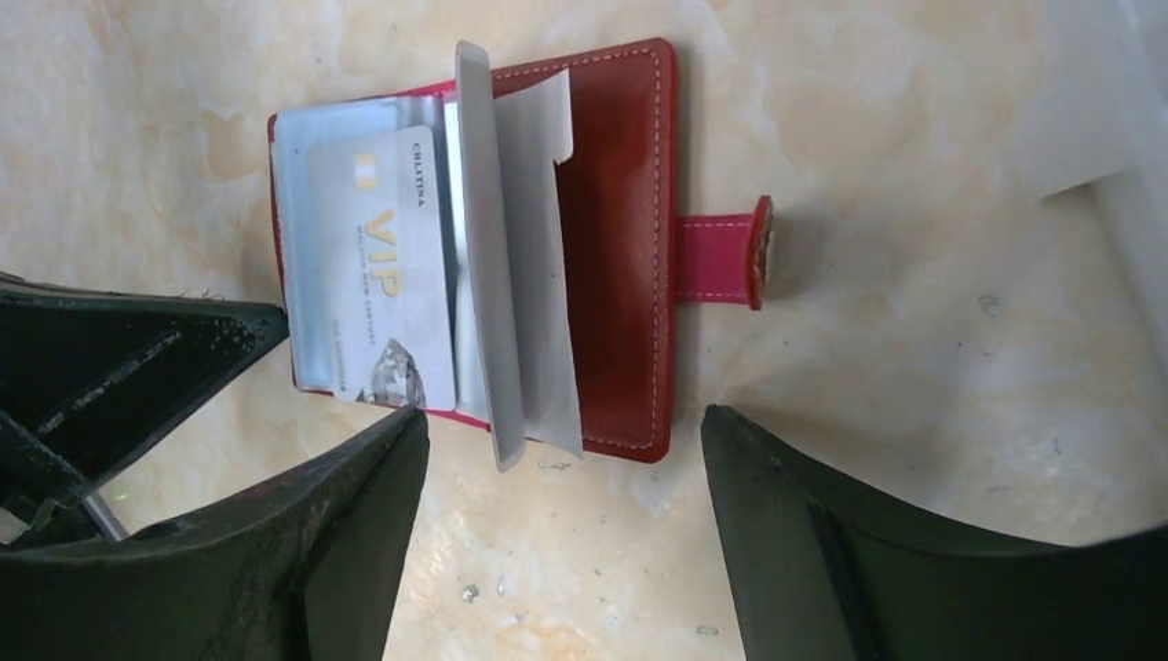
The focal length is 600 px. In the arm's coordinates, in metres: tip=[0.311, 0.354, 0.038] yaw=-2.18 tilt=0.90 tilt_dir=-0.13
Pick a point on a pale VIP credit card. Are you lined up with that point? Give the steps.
Pale VIP credit card: at (375, 185)
Spot straight below the gripper: (576, 413)
Error right in the image ≈ -0.070 m
Error up in the image ≈ 0.062 m
Image right, in the arm's axes = (cos(yaw), sin(yaw)) = (cos(-2.18), sin(-2.18)) = (-0.572, -0.820)
Image up, in the arm's axes = (-sin(yaw), cos(yaw)) = (0.820, -0.572)
Move = error right × image right + error up × image up = -0.070 × (-0.572, -0.820) + 0.062 × (0.820, -0.572) = (0.091, 0.022) m
New position = tip + move = (0.311, 0.354) + (0.091, 0.022) = (0.402, 0.376) m
Length of the move = √(0.091² + 0.022²) = 0.094 m
Lined up (within 0.02 m)? 0.094 ≥ 0.02, so no
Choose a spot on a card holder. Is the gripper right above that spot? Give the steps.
Card holder: at (650, 260)
Spot straight below the gripper: (576, 413)
Error right in the image ≈ 0.016 m
Error up in the image ≈ 0.039 m
Image right, in the arm's axes = (cos(yaw), sin(yaw)) = (cos(-2.18), sin(-2.18)) = (-0.572, -0.820)
Image up, in the arm's axes = (-sin(yaw), cos(yaw)) = (0.820, -0.572)
Move = error right × image right + error up × image up = 0.016 × (-0.572, -0.820) + 0.039 × (0.820, -0.572) = (0.023, -0.035) m
New position = tip + move = (0.311, 0.354) + (0.023, -0.035) = (0.334, 0.319) m
Length of the move = √(0.023² + (-0.035)²) = 0.042 m
Lined up (within 0.02 m)? 0.042 ≥ 0.02, so no
